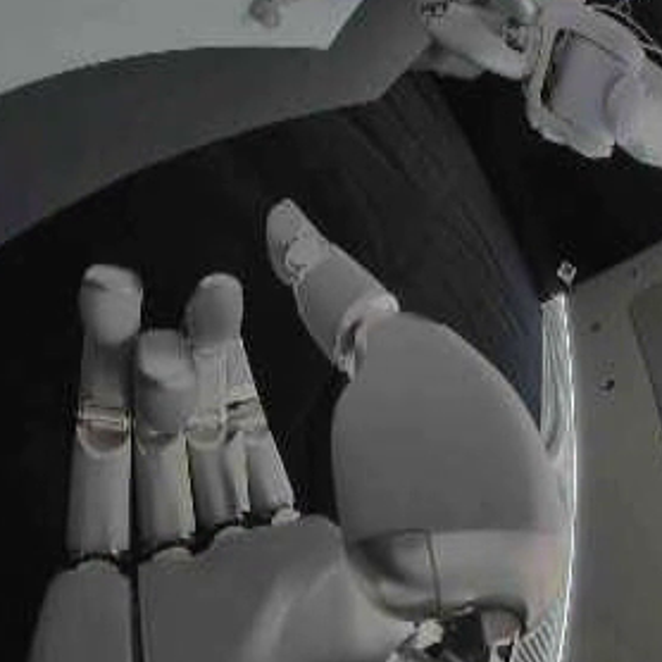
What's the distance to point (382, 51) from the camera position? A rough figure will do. 19 inches from the camera.
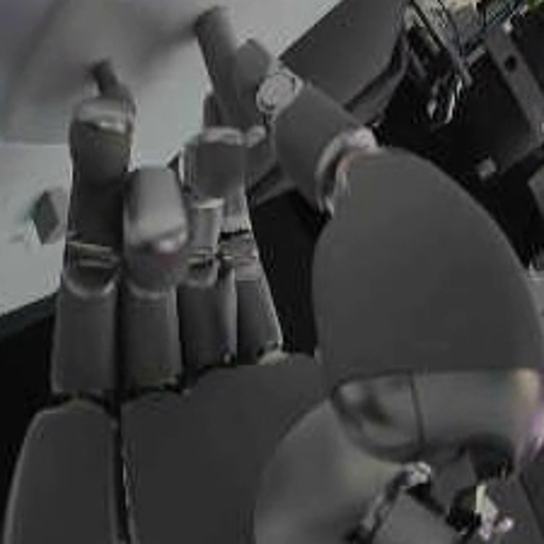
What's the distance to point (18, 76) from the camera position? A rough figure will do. 3 inches from the camera.
